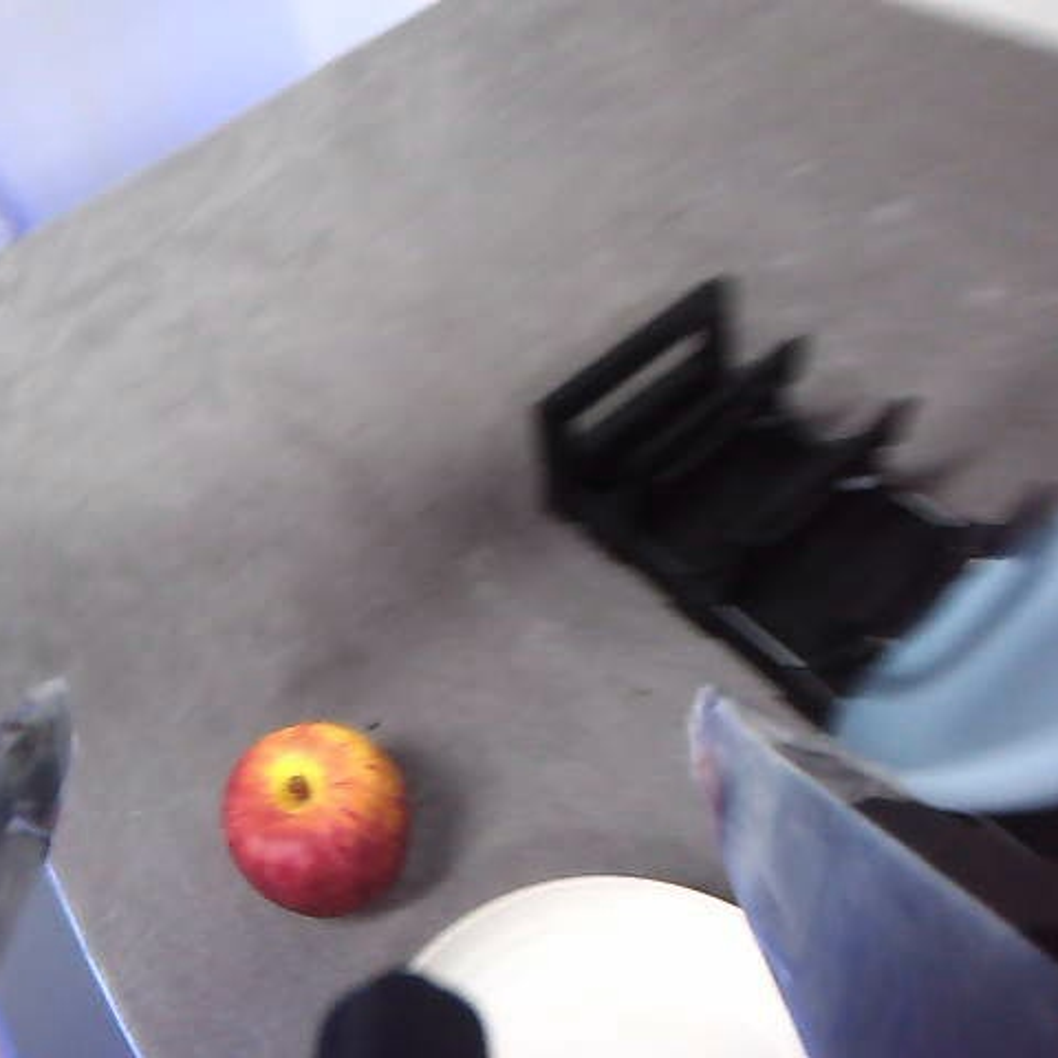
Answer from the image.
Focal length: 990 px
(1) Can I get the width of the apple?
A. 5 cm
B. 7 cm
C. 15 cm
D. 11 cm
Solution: B
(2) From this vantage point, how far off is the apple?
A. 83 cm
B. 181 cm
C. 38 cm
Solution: C
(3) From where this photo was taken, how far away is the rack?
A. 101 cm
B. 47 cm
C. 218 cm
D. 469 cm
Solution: B
